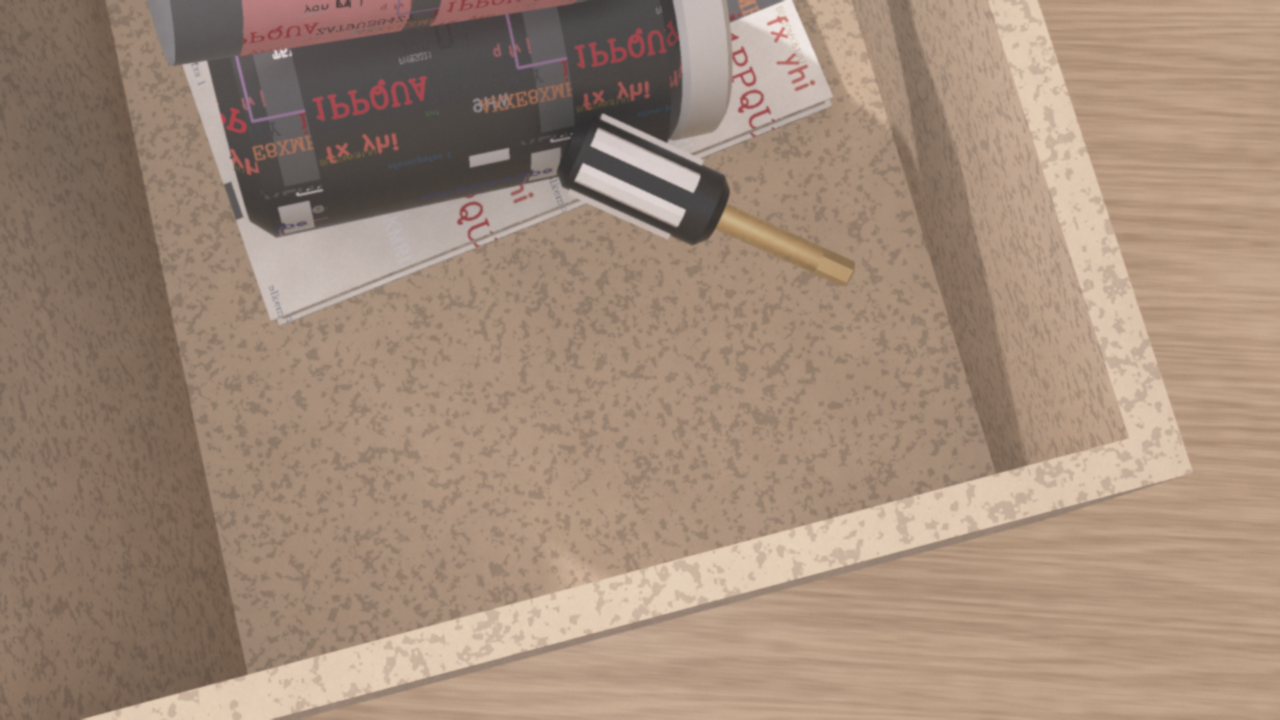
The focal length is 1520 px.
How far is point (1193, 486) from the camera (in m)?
0.464
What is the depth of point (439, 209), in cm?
48.6
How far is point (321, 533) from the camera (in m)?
0.482
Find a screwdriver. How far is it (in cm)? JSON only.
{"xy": [675, 195], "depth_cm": 40.5}
